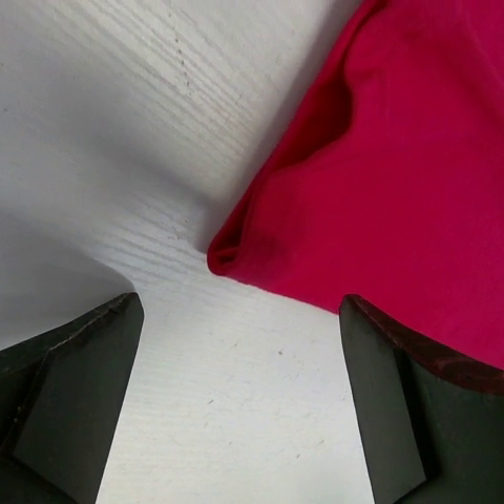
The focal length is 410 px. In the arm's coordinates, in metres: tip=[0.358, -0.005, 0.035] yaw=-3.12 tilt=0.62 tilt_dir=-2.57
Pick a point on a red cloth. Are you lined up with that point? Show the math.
Red cloth: at (424, 188)
Spot straight below the gripper: (212, 273)
Error right in the image ≈ 0.112 m
Error up in the image ≈ 0.014 m
Image right, in the arm's axes = (cos(yaw), sin(yaw)) = (cos(-3.12), sin(-3.12)) = (-1.000, -0.022)
Image up, in the arm's axes = (-sin(yaw), cos(yaw)) = (0.022, -1.000)
Move = error right * image right + error up * image up = 0.112 * (-1.000, -0.022) + 0.014 * (0.022, -1.000) = (-0.112, -0.016) m
Goal = tip + move = (0.358, -0.005) + (-0.112, -0.016) = (0.246, -0.021) m
Distance to move = sqrt((-0.112)^2 + (-0.016)^2) = 0.113 m
Lined up (within 0.02 m)? 0.113 >= 0.02, so no
